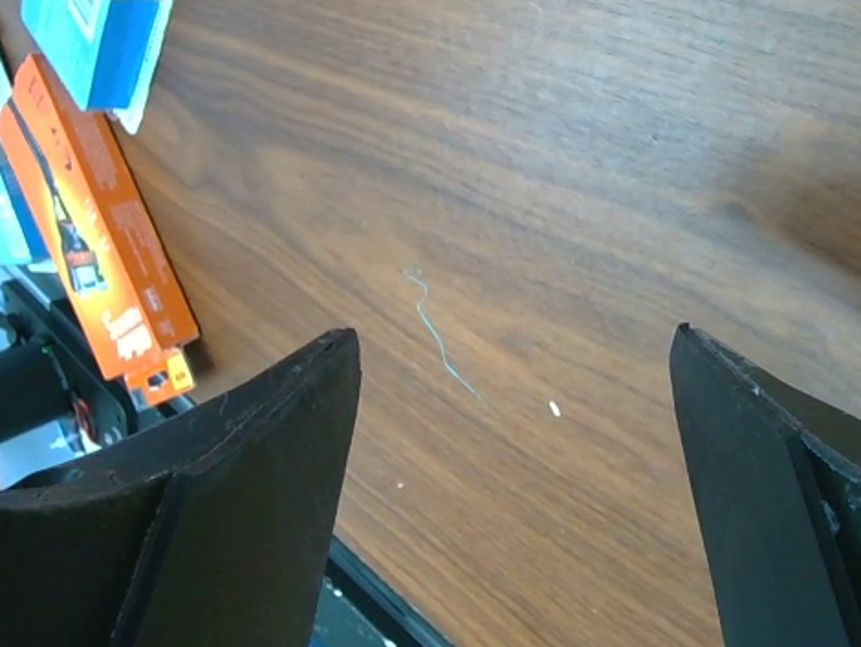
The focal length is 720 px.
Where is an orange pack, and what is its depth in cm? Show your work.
Location: (63, 153)
Opposite edges: (24, 63), (169, 395)
Apparent size = √((169 − 24)² + (395 − 63)²) = 362 px
Actual size ≈ 20.2 cm
Distance from the camera = focal length × actual size / apparent size = 720 × 20.2 / 362 = 40.2 cm
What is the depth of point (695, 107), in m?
0.188
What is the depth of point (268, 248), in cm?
33.7
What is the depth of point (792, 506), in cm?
8.4
